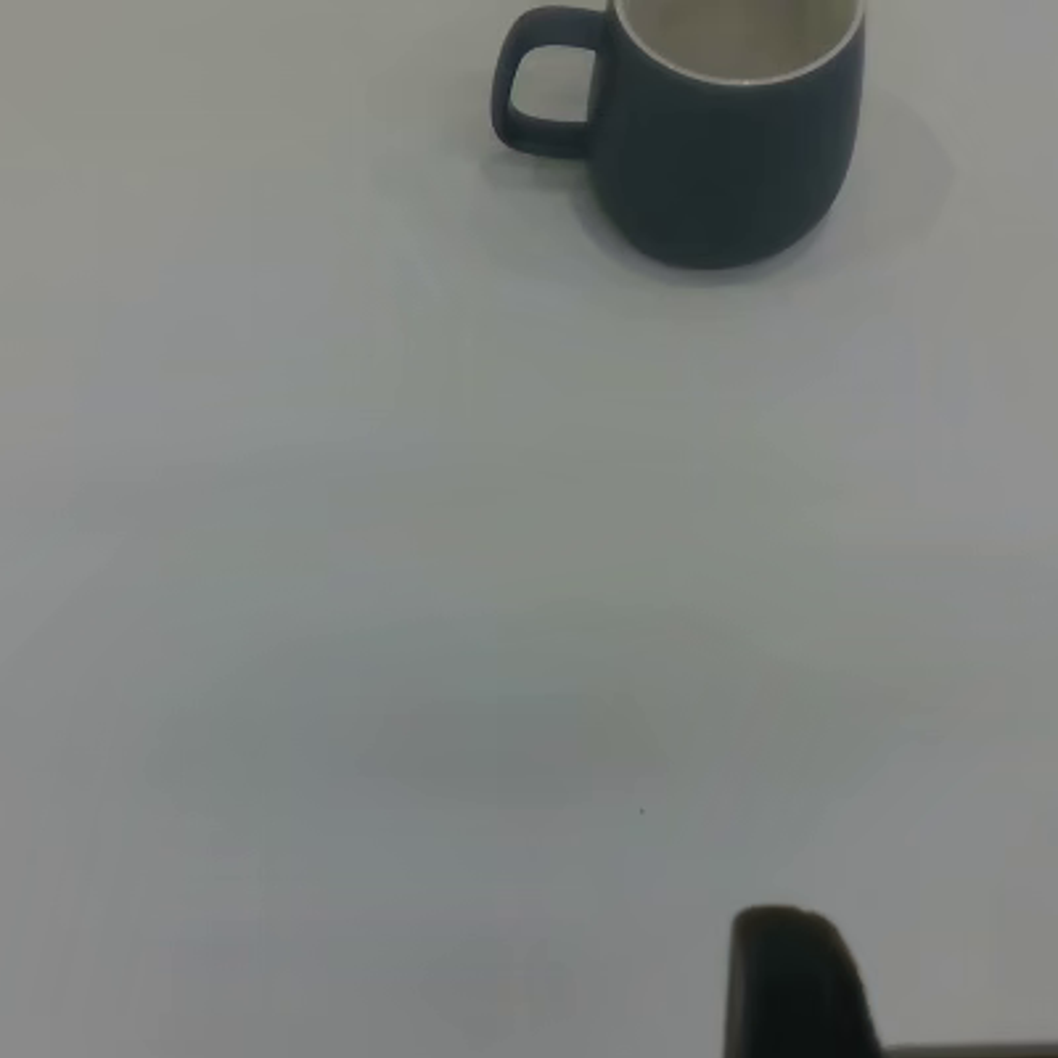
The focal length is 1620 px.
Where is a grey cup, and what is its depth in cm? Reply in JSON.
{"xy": [720, 133], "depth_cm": 50.7}
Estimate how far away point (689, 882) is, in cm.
47.8
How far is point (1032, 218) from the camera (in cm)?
58.7
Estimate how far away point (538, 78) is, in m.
0.619
